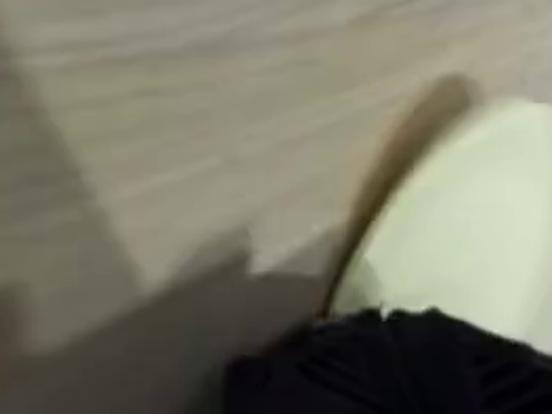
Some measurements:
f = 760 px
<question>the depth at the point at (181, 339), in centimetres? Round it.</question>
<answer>14 centimetres.</answer>
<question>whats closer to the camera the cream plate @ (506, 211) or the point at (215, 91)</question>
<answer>That would be the point at (215, 91).</answer>
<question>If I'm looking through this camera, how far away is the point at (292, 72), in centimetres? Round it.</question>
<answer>Roughly 15 centimetres from the viewpoint.</answer>
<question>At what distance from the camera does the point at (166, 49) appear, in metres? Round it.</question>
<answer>Estimated at 0.11 metres.</answer>
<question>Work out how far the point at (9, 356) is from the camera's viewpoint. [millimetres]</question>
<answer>Its depth is about 104 millimetres.</answer>
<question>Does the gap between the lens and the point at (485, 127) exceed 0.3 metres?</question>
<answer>no</answer>
